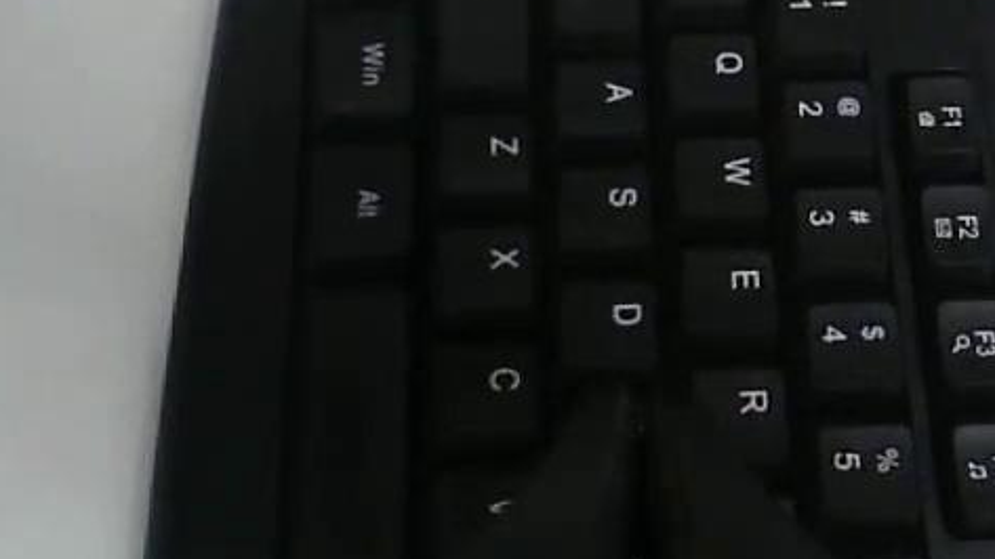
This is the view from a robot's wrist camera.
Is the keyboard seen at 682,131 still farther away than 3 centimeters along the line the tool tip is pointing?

Yep.

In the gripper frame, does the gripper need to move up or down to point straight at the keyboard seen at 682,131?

Up.

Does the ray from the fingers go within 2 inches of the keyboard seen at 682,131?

Yep.

